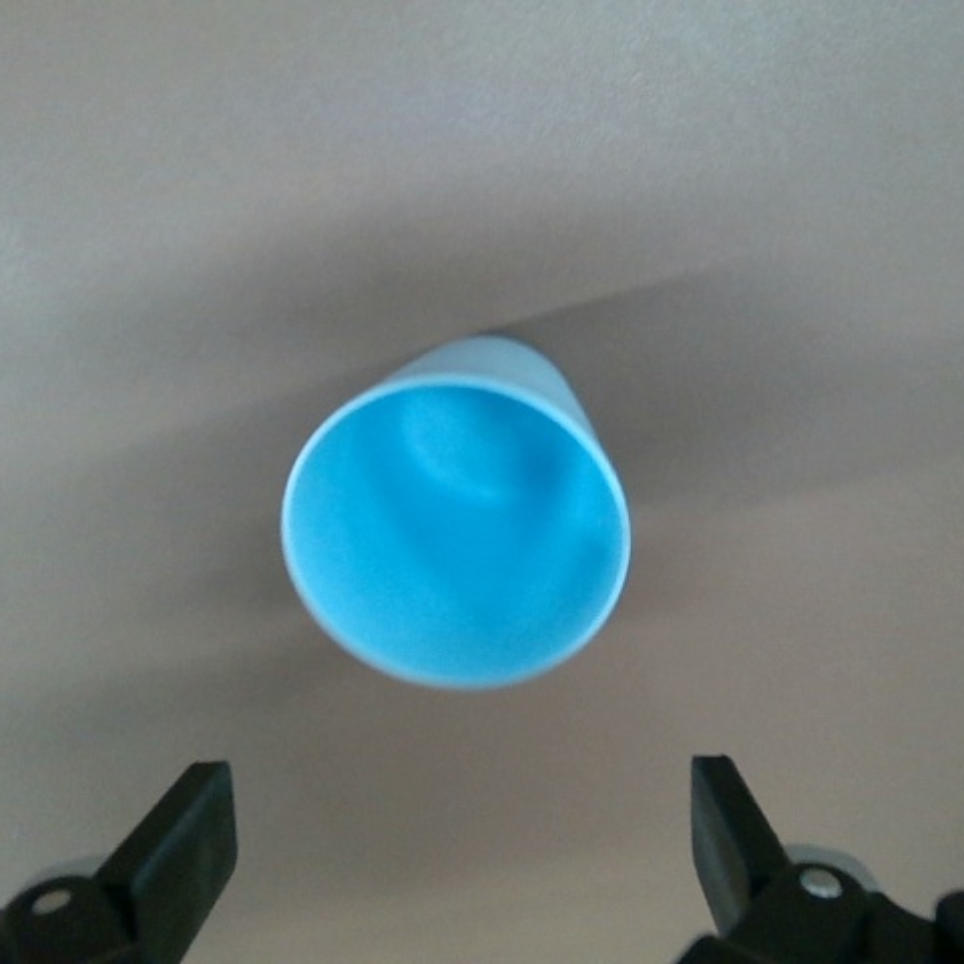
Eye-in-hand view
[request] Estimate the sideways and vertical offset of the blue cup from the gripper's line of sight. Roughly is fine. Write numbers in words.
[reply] left by seven millimetres, up by thirty-six millimetres
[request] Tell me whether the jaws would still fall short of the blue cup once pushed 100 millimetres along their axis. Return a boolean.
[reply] false
